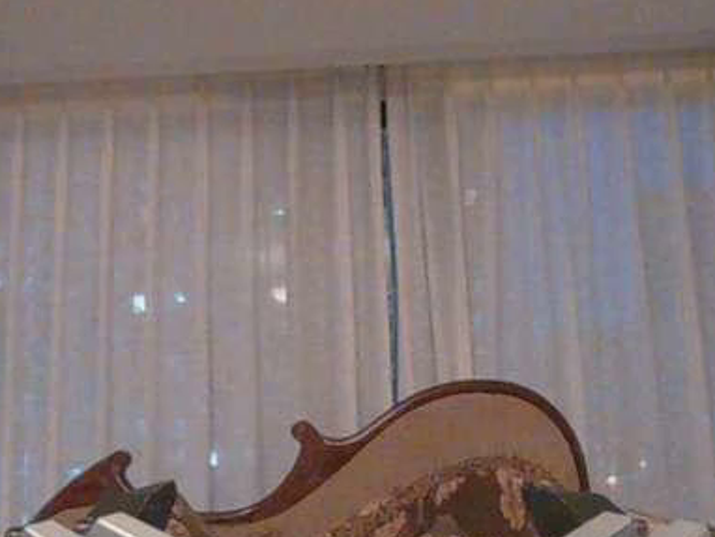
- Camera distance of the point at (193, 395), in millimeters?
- 2803 mm.
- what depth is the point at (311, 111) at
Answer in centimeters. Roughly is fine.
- 304 cm.
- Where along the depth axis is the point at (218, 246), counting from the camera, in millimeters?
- 2917 mm.
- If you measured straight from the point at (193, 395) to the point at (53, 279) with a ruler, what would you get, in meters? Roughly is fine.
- 0.75 m.
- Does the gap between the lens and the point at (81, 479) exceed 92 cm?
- Yes.
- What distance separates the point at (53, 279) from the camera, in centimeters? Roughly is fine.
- 290 cm.
